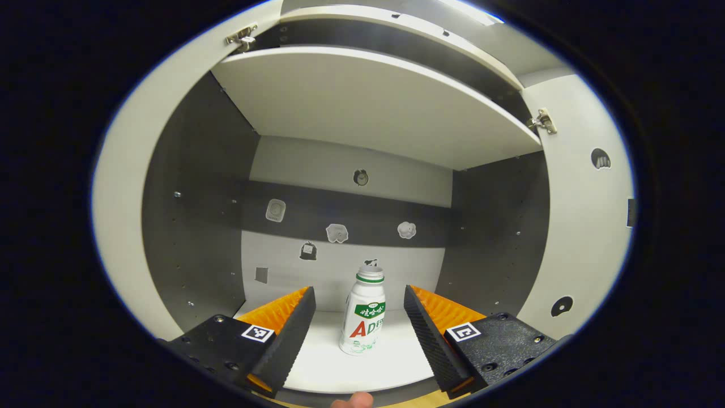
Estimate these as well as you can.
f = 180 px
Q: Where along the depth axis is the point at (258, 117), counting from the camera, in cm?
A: Roughly 23.3 cm from the viewpoint.
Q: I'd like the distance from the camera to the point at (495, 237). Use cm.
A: 27.4 cm, roughly.
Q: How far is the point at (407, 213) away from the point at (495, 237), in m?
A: About 0.204 m, straight-line.
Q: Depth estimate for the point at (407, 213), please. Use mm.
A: 399 mm.
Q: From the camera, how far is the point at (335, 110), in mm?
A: Close to 220 mm.
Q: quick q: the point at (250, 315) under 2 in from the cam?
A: No
